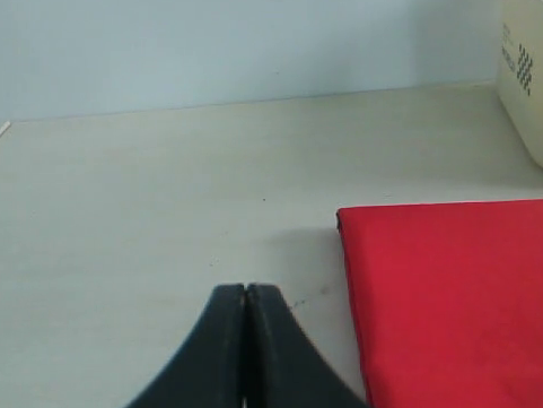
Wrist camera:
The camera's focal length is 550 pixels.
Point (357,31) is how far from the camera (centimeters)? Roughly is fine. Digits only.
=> 63
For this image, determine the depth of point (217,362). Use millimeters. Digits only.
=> 85
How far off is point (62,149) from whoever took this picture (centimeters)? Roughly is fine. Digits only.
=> 63
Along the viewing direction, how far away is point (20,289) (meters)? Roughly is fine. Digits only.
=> 0.43
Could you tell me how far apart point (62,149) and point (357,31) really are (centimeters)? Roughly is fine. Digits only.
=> 36
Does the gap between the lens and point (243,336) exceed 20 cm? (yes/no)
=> No.
